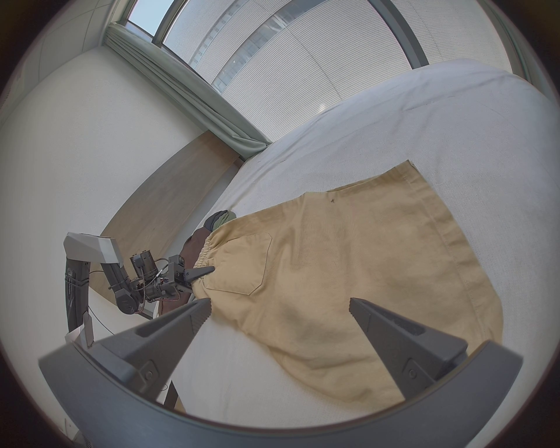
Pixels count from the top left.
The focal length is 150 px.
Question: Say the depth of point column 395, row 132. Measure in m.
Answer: 0.247 m

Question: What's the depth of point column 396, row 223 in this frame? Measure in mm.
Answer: 154 mm

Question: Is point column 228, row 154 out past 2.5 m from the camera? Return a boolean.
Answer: False

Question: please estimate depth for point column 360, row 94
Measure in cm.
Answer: 60.5 cm

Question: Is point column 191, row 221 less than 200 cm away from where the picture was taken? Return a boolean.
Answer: True

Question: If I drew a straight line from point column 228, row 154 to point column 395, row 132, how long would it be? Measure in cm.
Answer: 130.6 cm

